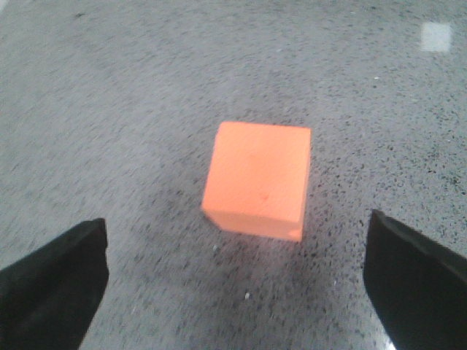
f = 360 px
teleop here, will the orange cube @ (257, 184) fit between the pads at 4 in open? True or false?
True
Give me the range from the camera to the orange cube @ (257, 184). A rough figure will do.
21 cm
